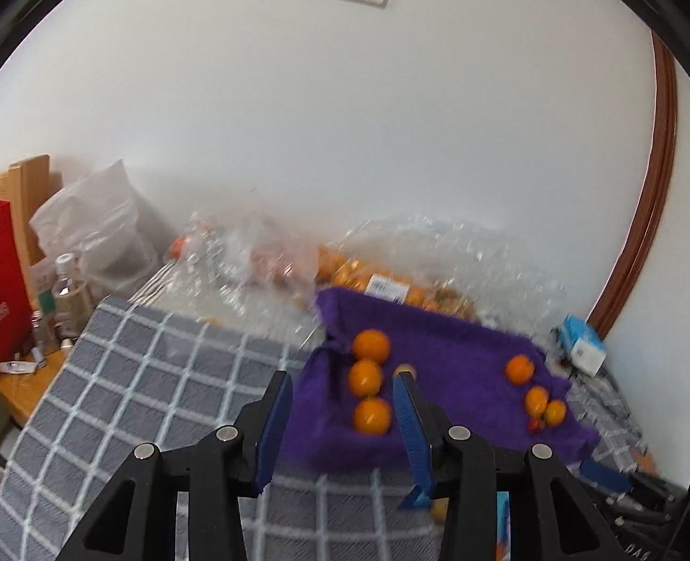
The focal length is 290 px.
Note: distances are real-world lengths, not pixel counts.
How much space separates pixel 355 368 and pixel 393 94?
0.41 meters

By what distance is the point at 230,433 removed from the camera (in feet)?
0.22

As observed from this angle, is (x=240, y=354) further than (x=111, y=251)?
No

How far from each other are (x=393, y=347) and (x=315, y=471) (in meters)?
0.19

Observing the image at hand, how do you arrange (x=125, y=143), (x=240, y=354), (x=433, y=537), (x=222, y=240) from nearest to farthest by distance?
(x=433, y=537), (x=240, y=354), (x=222, y=240), (x=125, y=143)

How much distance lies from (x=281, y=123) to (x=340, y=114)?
0.10 meters

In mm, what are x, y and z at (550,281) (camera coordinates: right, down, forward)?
(379, -7, 434)

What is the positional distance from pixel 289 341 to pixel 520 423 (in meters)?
0.29

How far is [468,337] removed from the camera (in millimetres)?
376

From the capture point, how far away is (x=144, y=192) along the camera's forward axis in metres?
0.45

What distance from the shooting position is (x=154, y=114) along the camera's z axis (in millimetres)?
382

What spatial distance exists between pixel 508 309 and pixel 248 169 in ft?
1.68

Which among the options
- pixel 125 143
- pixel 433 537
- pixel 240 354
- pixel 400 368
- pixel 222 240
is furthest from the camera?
pixel 125 143

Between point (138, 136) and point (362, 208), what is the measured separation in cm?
46.1

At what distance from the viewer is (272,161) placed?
0.44 m

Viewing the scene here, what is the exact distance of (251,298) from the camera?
0.30 meters

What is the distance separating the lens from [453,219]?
1.583 feet

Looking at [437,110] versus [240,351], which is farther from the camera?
[437,110]

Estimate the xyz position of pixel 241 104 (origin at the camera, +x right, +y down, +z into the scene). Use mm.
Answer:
(-169, -298, 394)

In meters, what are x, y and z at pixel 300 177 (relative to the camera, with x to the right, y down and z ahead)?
(-0.072, -0.172, 0.453)

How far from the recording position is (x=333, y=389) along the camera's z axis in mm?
226

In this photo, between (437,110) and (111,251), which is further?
(437,110)

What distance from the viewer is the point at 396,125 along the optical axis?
0.42m
